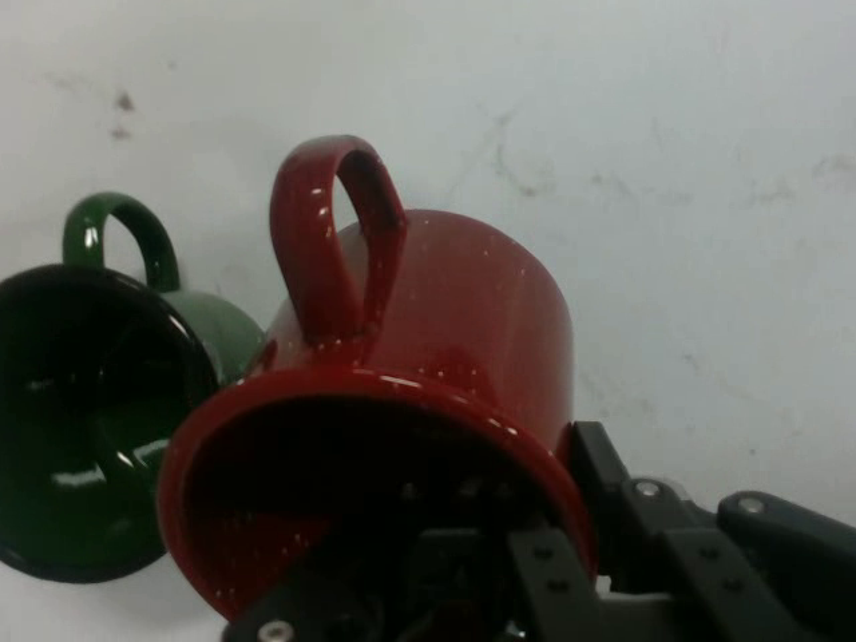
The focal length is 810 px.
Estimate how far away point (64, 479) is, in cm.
26.9
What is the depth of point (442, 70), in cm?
29.8
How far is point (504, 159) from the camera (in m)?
0.296
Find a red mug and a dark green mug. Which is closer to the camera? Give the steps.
Red mug: at (408, 375), depth ≈ 12.8 cm
Dark green mug: at (109, 355), depth ≈ 28.8 cm
Depths: 12.8 < 28.8
Answer: red mug
